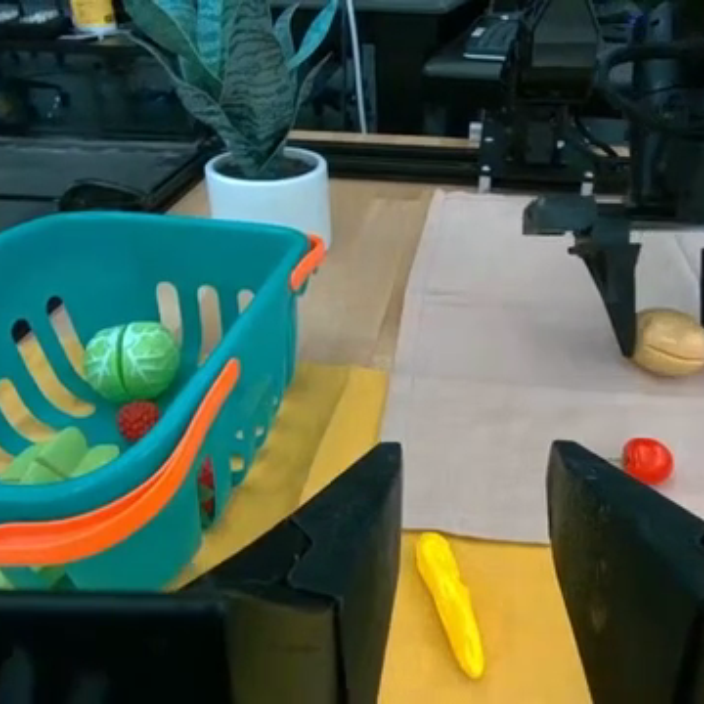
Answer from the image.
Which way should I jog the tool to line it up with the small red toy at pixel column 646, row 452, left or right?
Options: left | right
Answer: right
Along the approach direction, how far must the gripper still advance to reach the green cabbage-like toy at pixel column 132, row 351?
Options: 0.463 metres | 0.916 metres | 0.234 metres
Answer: 0.234 metres
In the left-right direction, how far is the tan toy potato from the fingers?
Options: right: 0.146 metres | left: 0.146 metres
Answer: right: 0.146 metres
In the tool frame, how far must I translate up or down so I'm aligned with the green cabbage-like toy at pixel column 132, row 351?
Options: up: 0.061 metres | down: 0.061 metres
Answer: down: 0.061 metres
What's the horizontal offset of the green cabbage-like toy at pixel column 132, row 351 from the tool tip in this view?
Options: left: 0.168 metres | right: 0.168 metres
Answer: left: 0.168 metres
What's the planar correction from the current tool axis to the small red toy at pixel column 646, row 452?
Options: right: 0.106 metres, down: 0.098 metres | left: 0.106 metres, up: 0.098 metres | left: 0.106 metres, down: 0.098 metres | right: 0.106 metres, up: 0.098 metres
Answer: right: 0.106 metres, down: 0.098 metres
